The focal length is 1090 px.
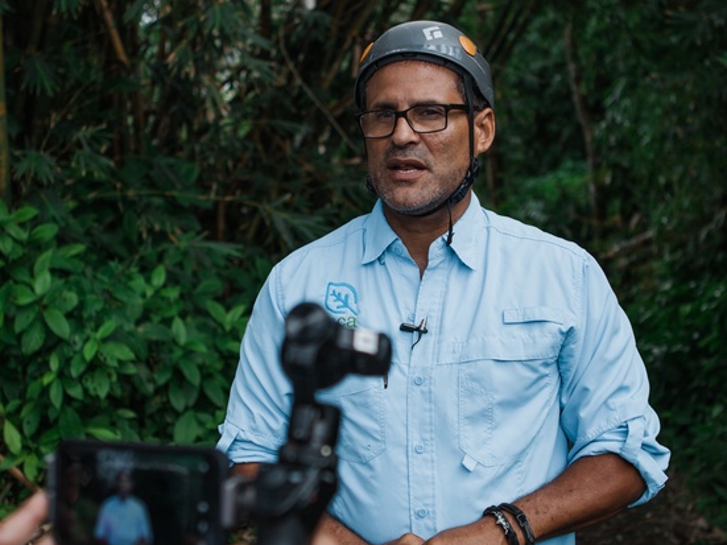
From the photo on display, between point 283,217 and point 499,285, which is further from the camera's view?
point 283,217

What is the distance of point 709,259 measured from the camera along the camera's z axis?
23.2 feet

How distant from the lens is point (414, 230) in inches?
93.5

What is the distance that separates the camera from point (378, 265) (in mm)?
2346

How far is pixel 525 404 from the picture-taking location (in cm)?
217

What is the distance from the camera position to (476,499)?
210 cm

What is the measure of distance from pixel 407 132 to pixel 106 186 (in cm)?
262

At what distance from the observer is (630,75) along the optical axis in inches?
271

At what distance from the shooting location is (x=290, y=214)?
187 inches

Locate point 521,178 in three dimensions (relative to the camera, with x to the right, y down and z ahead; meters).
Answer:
(1.75, -1.03, 12.02)

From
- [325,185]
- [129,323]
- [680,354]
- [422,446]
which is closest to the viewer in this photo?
[422,446]

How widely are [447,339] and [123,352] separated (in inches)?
85.2

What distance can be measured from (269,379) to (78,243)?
2.51m

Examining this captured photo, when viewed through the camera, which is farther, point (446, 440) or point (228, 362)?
point (228, 362)

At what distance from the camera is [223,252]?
4.62 meters

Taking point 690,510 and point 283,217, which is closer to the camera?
point 283,217

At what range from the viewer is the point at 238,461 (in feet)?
7.13

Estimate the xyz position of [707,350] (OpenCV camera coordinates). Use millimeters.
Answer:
(2141, 484, 6789)

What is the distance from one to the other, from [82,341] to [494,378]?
2.40m

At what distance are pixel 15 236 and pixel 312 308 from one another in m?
3.19

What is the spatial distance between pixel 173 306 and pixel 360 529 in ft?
7.95

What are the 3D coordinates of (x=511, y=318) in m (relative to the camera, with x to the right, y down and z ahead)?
(0.30, 0.09, 2.20)

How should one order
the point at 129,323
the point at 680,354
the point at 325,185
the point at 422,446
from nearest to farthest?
the point at 422,446 → the point at 129,323 → the point at 325,185 → the point at 680,354
